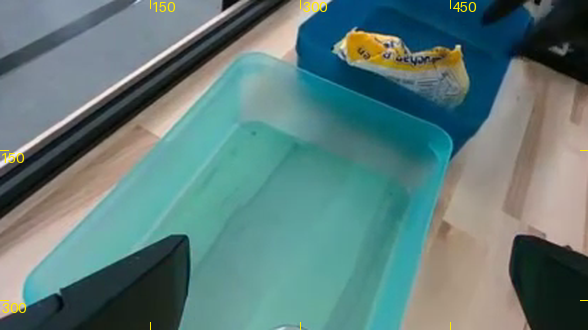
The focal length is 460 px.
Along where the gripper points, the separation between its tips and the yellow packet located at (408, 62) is 29.1cm.
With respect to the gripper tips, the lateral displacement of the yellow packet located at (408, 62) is 6.8cm to the right.
